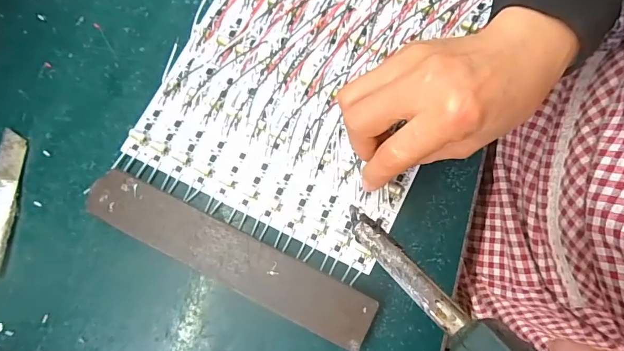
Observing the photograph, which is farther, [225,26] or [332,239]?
[225,26]

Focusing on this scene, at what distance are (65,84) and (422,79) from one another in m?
0.266

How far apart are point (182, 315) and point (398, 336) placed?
0.143 metres

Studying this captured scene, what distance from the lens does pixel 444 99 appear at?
19.6cm

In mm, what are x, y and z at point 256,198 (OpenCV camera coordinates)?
(-38, 17, 280)

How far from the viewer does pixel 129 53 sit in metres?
0.316

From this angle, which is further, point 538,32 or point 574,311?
point 574,311

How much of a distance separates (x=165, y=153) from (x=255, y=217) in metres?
0.080

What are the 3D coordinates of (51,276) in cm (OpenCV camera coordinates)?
(-17.3, 6.8, 27.4)

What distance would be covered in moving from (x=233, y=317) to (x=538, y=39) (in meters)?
0.252

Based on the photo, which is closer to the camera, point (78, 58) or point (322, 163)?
point (322, 163)

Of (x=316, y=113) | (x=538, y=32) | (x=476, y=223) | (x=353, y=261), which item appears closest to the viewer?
(x=538, y=32)

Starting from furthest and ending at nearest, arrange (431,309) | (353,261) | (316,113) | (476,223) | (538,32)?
(476,223) > (316,113) > (353,261) > (538,32) > (431,309)

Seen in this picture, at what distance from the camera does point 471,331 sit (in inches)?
6.35

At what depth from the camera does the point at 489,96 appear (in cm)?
20.0

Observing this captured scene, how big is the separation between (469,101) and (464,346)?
4.49 inches

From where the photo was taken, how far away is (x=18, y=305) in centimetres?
27.1

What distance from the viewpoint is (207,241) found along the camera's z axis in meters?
0.258

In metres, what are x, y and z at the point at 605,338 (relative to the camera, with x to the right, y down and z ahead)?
(0.247, 0.137, 0.315)

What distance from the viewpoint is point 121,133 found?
299mm

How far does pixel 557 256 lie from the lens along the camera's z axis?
12.17 inches

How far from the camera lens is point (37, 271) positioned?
274 millimetres

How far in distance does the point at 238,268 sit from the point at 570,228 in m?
0.249
